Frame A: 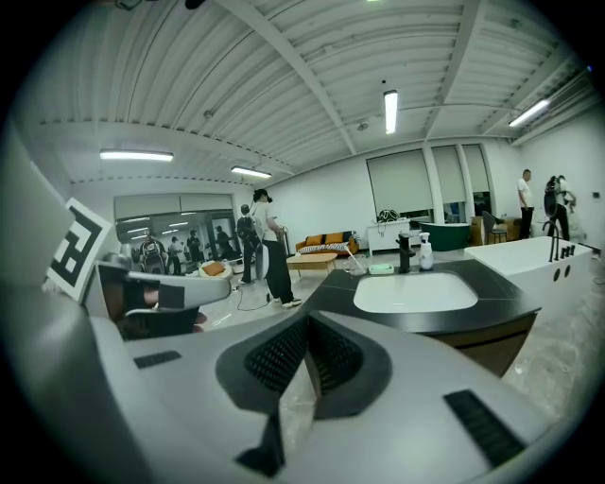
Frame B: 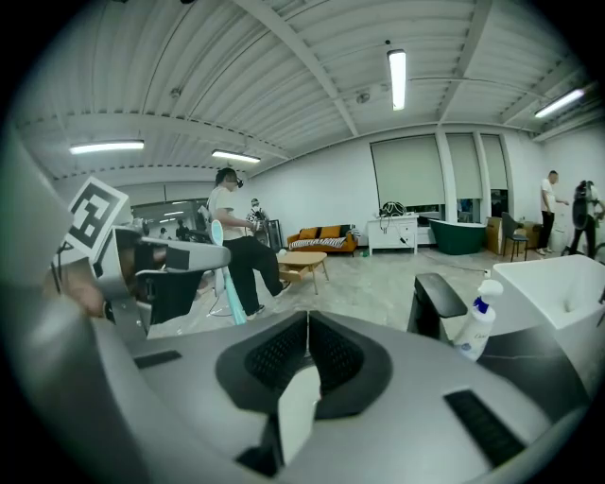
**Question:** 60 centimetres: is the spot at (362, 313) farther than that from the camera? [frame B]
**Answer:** yes

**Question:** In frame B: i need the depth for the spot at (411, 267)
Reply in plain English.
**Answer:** About 204 centimetres.

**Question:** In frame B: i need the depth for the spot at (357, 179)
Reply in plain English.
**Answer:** Close to 329 centimetres.

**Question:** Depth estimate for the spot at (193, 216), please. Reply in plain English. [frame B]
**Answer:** Maybe 363 centimetres.

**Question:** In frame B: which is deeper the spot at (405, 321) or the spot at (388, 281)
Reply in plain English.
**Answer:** That would be the spot at (388, 281).

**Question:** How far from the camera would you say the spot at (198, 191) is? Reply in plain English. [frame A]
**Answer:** It's 361 centimetres away.

